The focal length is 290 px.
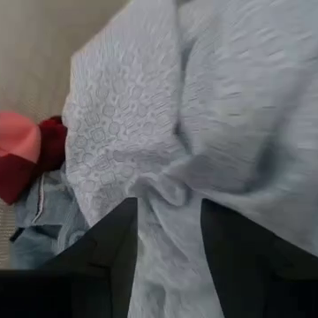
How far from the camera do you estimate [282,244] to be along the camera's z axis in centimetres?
7.0

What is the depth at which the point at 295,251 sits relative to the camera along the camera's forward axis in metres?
0.067

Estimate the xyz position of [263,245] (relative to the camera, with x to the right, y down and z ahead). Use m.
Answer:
(0.025, 0.021, 0.070)

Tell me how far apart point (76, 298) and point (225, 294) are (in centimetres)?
5.9

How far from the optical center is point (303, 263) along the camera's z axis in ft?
0.201

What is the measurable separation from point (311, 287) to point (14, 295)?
0.046 meters

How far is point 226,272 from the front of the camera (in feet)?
0.269

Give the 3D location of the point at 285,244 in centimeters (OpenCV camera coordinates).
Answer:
(3.1, 2.1, 7.1)

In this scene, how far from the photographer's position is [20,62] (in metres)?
0.263

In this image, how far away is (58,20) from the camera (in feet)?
0.962

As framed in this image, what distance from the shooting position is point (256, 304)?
0.217 feet

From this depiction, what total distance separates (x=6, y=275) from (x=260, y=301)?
0.054m

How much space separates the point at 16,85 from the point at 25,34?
0.049 meters

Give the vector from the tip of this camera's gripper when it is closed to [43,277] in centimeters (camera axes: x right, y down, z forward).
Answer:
(-1.9, -0.6, -7.5)

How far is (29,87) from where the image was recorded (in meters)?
0.275

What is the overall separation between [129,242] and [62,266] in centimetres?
2.5

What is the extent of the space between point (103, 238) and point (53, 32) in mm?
285

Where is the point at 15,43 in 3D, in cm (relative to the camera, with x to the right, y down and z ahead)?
(-13.1, -10.5, 25.4)

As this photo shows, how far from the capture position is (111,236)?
0.072 metres
